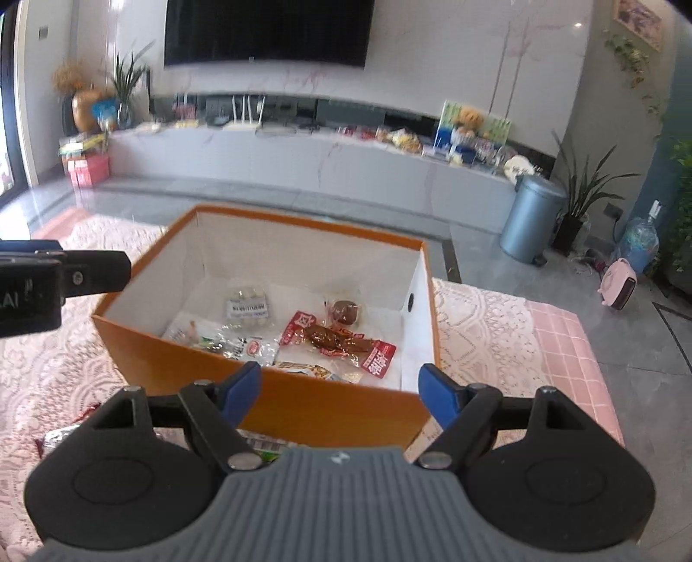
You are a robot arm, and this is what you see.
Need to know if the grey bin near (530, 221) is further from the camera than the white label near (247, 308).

Yes

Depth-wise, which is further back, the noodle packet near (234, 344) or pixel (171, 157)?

Pixel (171, 157)

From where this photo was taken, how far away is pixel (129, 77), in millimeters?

1369 mm

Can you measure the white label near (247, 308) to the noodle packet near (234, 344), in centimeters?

4.8 cm

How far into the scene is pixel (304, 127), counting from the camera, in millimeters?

1576 mm

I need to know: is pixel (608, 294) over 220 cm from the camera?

No

